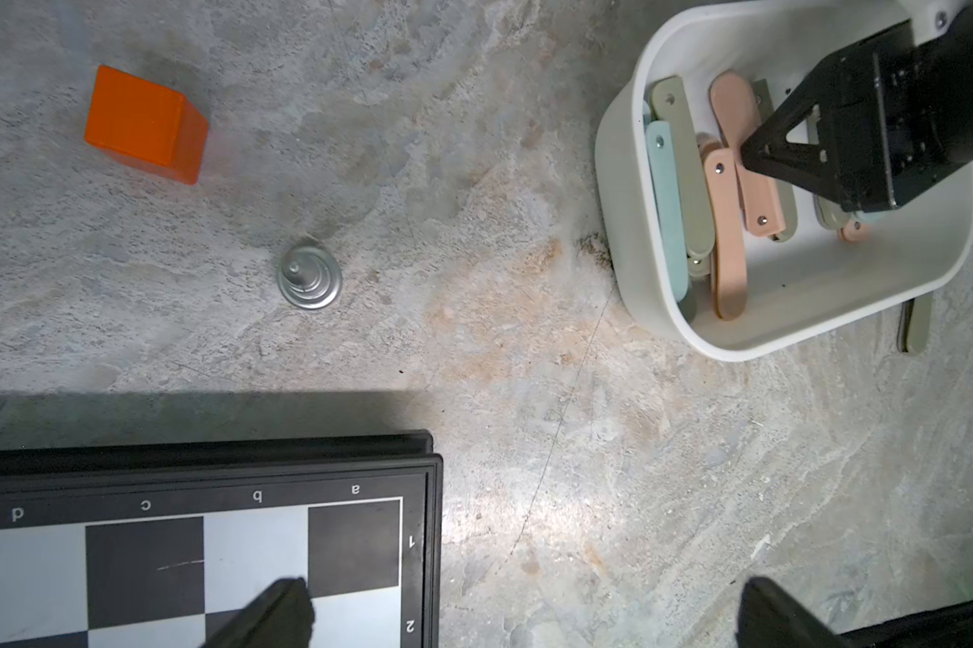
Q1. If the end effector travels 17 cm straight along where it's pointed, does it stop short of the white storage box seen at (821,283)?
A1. Yes

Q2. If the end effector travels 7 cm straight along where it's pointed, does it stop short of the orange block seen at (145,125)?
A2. Yes

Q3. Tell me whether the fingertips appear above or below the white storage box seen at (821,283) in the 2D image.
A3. Below

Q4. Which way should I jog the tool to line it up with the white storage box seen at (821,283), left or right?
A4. right

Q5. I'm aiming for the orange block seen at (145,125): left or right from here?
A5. left

